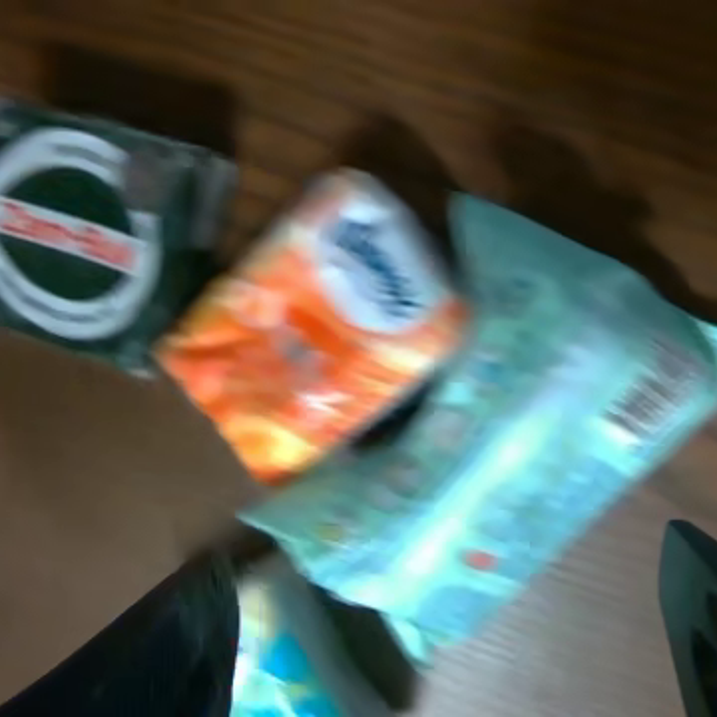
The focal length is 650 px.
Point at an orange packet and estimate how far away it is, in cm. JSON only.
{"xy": [303, 327], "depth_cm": 15.9}
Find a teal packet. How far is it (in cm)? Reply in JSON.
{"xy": [516, 459], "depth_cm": 14.7}
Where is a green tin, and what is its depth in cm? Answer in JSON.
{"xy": [86, 228], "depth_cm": 17.0}
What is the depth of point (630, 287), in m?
0.142
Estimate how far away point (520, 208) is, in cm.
17.3
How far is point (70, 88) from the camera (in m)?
0.190
